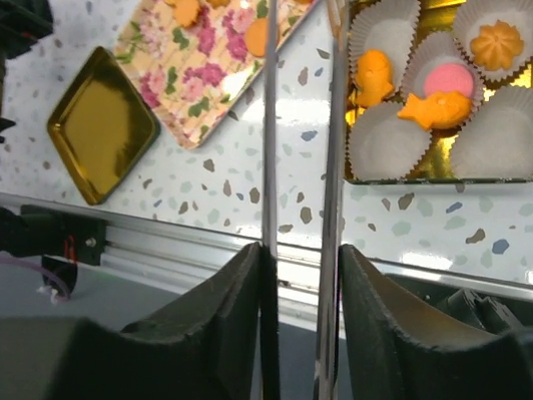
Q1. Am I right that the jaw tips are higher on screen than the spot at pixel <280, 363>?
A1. yes

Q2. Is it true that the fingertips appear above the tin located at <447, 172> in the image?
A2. no

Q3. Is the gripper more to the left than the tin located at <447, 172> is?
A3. yes

